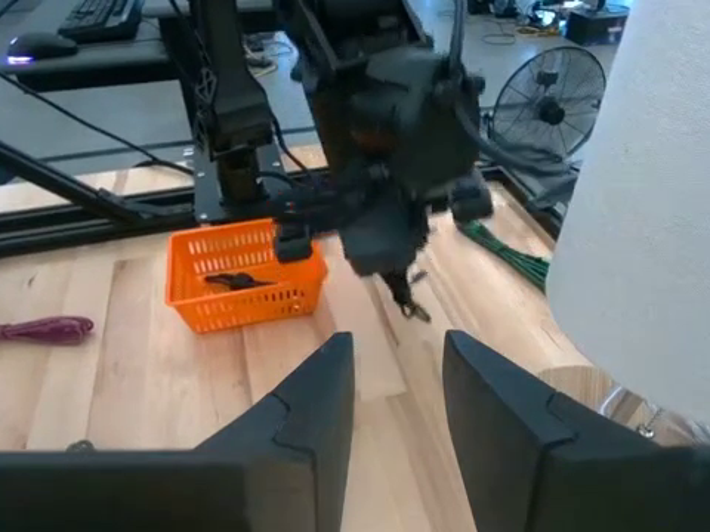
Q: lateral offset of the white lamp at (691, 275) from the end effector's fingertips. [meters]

Just about 0.120 m to the right.

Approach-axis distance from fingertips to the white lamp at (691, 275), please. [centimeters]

7.8 cm more.

